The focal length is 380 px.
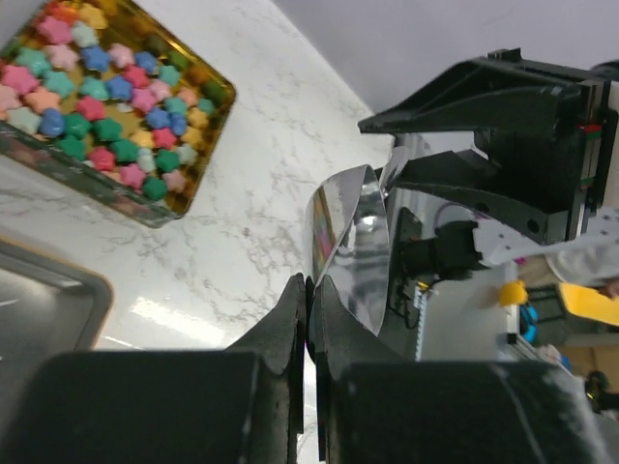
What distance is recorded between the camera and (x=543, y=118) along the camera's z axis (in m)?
0.17

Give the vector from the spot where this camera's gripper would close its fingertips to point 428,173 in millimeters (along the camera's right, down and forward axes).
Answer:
(72, -56, 86)

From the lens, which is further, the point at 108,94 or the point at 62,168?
the point at 108,94

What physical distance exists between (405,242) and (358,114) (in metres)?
0.24

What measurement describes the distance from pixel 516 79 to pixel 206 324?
13.42 inches

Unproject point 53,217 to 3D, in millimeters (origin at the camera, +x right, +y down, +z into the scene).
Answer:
(-218, -13, 313)

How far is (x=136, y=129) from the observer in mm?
365

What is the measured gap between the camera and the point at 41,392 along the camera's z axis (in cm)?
3.2

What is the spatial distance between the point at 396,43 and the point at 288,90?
0.23 metres

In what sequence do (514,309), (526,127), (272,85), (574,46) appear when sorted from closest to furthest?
(526,127)
(272,85)
(574,46)
(514,309)

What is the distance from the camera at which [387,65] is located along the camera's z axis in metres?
0.69

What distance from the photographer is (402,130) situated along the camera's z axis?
8.96 inches

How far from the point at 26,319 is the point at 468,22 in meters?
0.68

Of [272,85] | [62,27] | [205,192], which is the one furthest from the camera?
[272,85]

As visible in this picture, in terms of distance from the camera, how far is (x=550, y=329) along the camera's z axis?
10.004 feet

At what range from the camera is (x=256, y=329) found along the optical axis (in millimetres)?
90

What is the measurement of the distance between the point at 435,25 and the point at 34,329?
2.170 feet

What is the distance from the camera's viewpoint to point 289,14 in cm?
59.1

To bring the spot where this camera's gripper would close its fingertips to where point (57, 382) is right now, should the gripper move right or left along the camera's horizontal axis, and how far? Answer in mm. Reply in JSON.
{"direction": "left", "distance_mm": 21}

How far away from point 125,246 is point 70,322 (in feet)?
0.26

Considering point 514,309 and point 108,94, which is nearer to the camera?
point 108,94

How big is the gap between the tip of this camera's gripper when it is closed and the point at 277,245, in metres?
0.33

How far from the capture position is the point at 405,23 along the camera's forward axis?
2.015 feet

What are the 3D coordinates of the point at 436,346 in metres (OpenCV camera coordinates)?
(0.225, 0.209, 0.698)

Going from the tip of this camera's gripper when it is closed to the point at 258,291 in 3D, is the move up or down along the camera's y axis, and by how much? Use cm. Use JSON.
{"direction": "down", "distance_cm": 5.0}

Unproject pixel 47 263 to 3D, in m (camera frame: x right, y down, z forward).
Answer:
(-0.205, 0.023, 0.288)

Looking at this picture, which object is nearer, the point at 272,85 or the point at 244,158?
the point at 244,158
